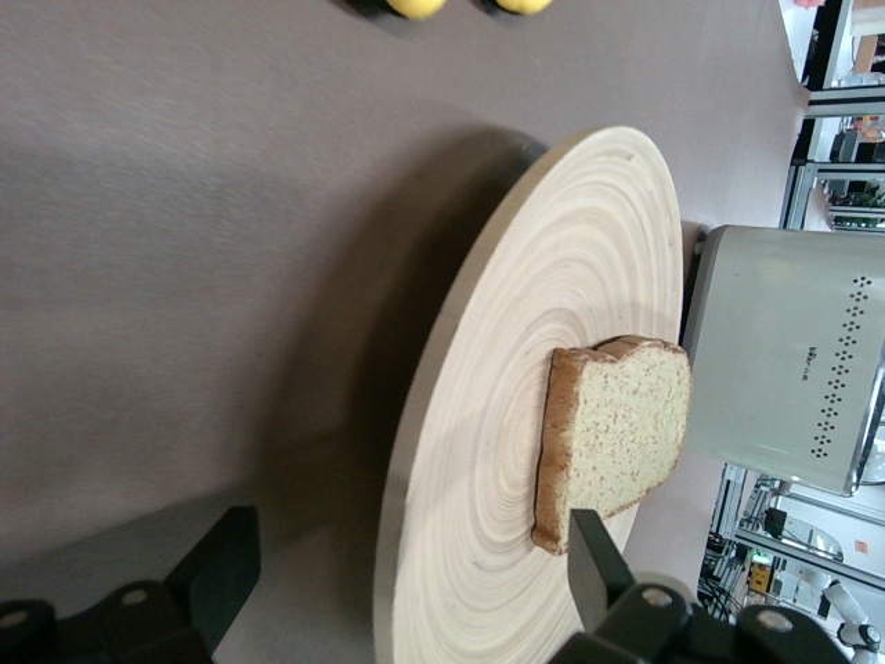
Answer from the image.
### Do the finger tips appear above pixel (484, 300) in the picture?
no

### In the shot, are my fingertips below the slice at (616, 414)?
yes

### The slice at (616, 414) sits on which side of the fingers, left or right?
right

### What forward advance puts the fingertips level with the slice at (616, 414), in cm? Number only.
14.9

